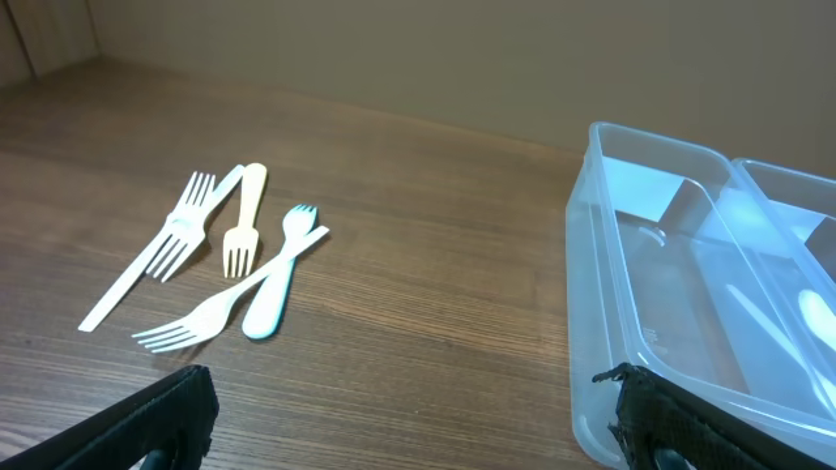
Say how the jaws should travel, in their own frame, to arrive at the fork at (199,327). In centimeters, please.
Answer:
14.5 centimeters to the left; 10.5 centimeters down; 15.3 centimeters forward
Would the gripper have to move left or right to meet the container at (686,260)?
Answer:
Right
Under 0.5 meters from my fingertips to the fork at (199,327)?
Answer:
Yes
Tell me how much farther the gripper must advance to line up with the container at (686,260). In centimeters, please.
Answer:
30.3 centimeters
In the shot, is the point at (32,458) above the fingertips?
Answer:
No
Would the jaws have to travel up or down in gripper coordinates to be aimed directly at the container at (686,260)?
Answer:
Down
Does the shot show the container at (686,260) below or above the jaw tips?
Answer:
Above
